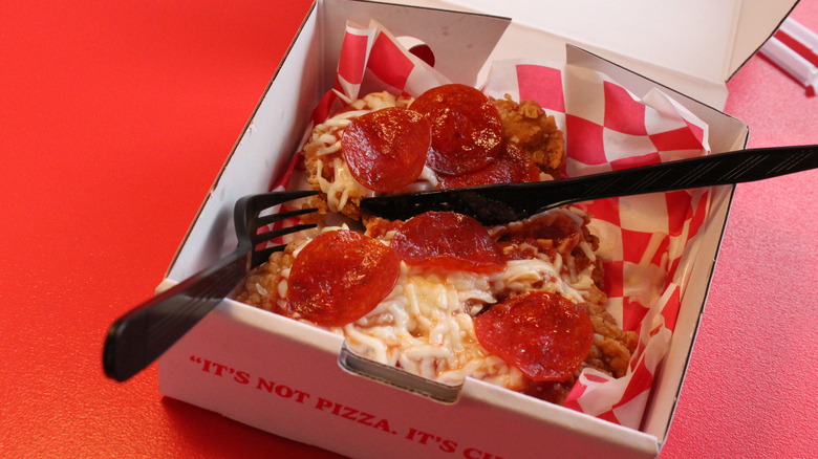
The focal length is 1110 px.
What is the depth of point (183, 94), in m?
0.518
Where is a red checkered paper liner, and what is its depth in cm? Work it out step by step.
Location: (592, 148)
Edge pixels: (374, 22), (680, 302)
Size in pixels = √((680 - 374)² + (302 - 22)²) = 415 px
Physical size ≈ 17.5 cm
Depth = focal length × physical size / size in pixels = 1110 × 17.5 / 415 = 46.8 cm
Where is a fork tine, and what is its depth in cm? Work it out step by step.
Location: (278, 198)
Edge pixels: (253, 203), (316, 191)
Size in pixels = √((316 - 253)² + (203 - 191)²) = 64 px
Physical size ≈ 2.4 cm
Depth = focal length × physical size / size in pixels = 1110 × 2.4 / 64 = 41.6 cm
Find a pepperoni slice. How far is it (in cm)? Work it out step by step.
Location: (538, 334)
Edge pixels: (474, 323), (592, 343)
Size in pixels = √((592 - 474)² + (343 - 323)²) = 120 px
Physical size ≈ 4.2 cm
Depth = focal length × physical size / size in pixels = 1110 × 4.2 / 120 = 38.9 cm
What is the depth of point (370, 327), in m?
0.390
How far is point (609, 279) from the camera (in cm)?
46.8
